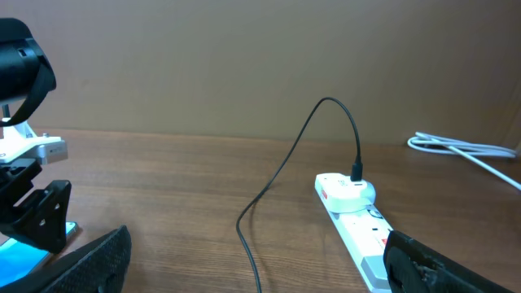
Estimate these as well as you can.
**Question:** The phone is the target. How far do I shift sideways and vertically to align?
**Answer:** Left by 271 mm; down by 172 mm.

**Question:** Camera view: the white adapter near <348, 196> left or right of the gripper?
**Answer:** Right.

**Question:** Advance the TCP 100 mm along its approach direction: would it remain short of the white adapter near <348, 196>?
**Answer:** Yep.

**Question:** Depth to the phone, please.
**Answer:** 301 mm.

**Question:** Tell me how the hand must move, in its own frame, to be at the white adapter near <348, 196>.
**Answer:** Right by 117 mm; down by 134 mm; forward by 218 mm.

